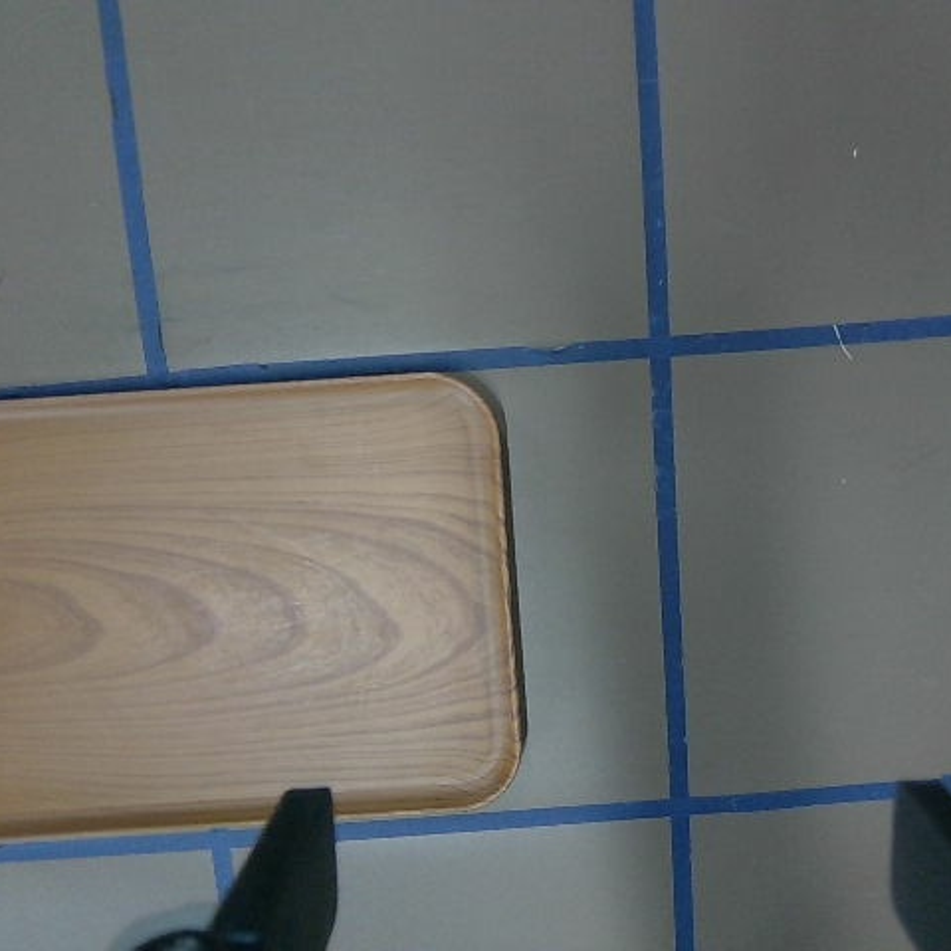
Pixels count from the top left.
(1) Checking alignment with the brown wooden tray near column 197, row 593: does the arm go left or right?
Solution: left
(2) What depth does the camera see the brown wooden tray at? Answer in inches. Digits only.
Solution: 18.1
